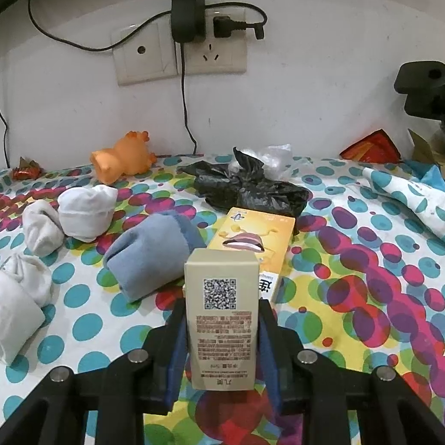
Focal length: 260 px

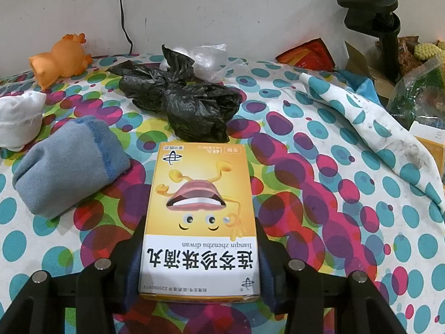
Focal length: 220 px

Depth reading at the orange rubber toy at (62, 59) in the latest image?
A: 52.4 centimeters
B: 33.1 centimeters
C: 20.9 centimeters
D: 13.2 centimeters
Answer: C
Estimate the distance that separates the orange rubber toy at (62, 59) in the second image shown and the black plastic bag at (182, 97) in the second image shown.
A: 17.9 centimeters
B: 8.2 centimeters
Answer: A
